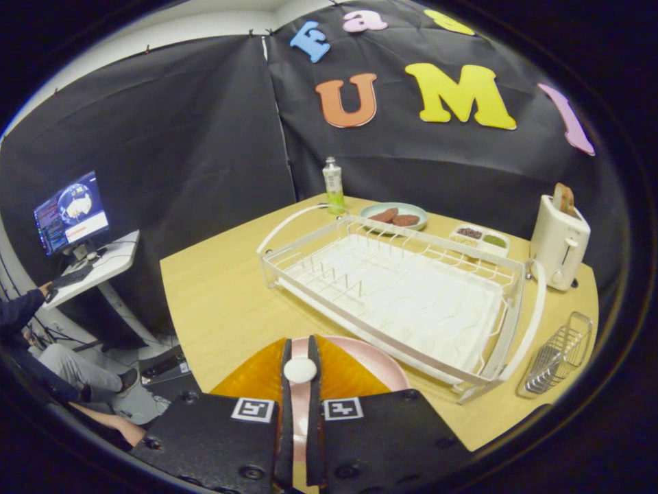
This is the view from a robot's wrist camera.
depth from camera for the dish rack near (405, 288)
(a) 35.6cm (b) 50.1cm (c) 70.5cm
(a)
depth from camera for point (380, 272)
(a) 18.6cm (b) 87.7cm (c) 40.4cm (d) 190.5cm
(c)
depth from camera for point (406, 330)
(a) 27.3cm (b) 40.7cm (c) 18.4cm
(a)
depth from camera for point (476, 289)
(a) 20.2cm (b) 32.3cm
(b)
